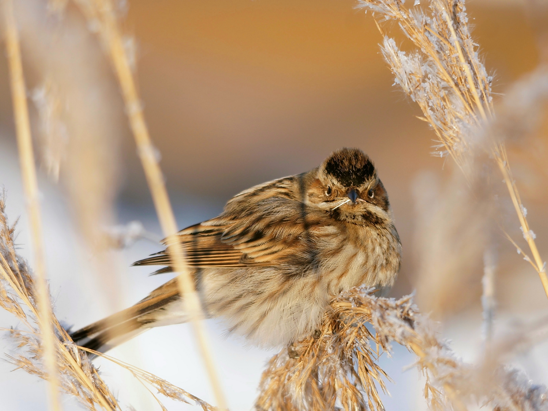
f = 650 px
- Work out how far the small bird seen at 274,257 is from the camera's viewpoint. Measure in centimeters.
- Roughly 24.9 cm from the viewpoint.
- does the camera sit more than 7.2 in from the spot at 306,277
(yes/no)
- Yes
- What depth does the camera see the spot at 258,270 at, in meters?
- Estimated at 0.251 m.
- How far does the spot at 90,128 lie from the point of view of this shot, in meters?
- The spot at 90,128 sits about 0.162 m away.
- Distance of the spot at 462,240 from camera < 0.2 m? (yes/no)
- Yes
